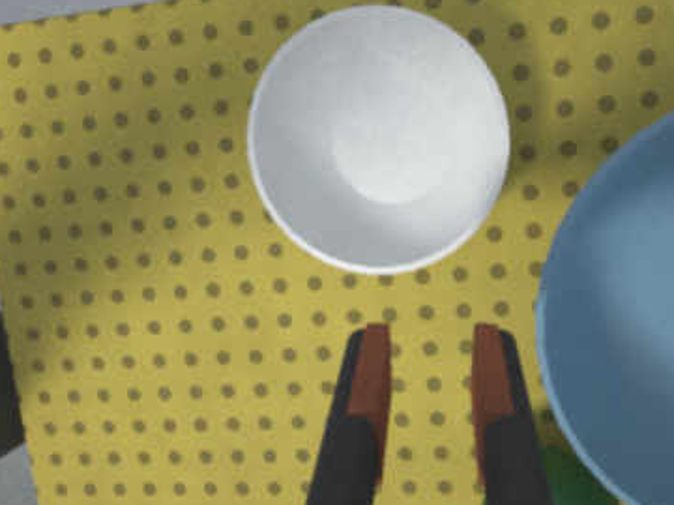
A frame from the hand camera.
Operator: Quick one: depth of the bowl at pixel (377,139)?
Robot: I'd say 21.8 centimeters.
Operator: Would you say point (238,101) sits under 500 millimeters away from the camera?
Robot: Yes
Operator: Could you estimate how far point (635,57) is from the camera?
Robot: The depth is 17.0 centimeters.
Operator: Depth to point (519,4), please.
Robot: 18.2 centimeters, roughly.
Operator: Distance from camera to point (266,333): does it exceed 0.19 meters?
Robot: Yes
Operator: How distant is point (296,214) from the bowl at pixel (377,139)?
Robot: Close to 5.3 centimeters.
